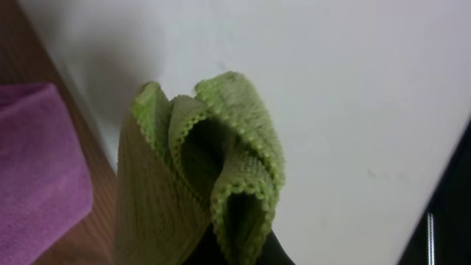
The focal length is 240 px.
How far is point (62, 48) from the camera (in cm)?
22.2
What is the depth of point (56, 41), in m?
0.217
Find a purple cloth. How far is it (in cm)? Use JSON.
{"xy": [46, 194], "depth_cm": 18.1}
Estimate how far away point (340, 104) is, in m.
0.225
